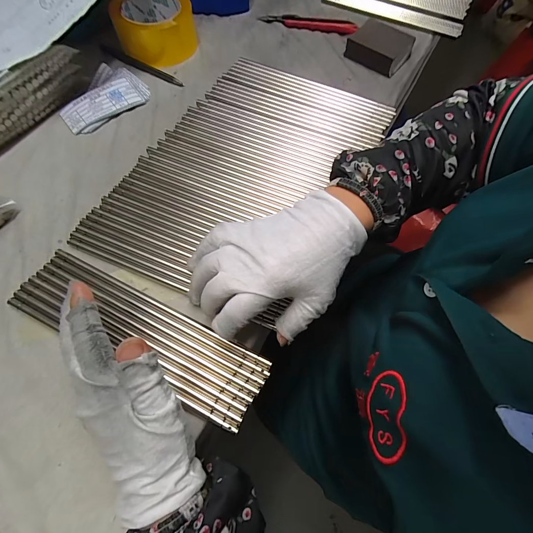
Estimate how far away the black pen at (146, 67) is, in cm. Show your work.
Opposite edges: (100, 45), (184, 86)
Physical size across the line of sight ≈ 12.8 cm
Size in pixels = √((184 - 100)² + (86 - 45)²) = 93 px
Focal length ≈ 290 px
Depth = focal length · physical size / size in pixels = 290 · 12.8 / 93 = 39.9 cm
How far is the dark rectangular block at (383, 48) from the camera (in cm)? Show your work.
Opposite edges: (351, 35), (406, 60)
Physical size across the line of sight ≈ 9.0 cm
Size in pixels = √((406 - 351)² + (60 - 35)²) = 60 px
Depth = focal length · physical size / size in pixels = 290 · 9.0 / 60 = 43.5 cm
